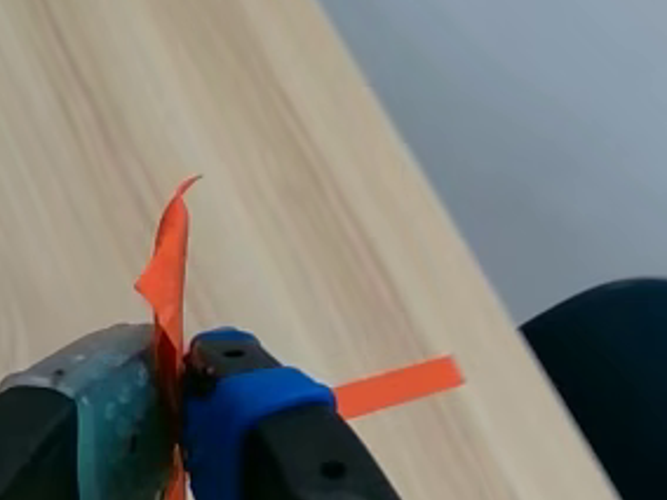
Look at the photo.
Give me the range from the camera to point (167, 31).
Answer:
24.0 in
If I'm looking through this camera, how far away is point (92, 428)?
Answer:
4.0 in
What distance separates point (92, 423) from the camera?
Answer:
4.0 in
How much distance separates the camera from point (438, 167)?
Answer:
45.7 in
Please verify whether the lens is less than 9.9 in from point (59, 8).
Answer:
no
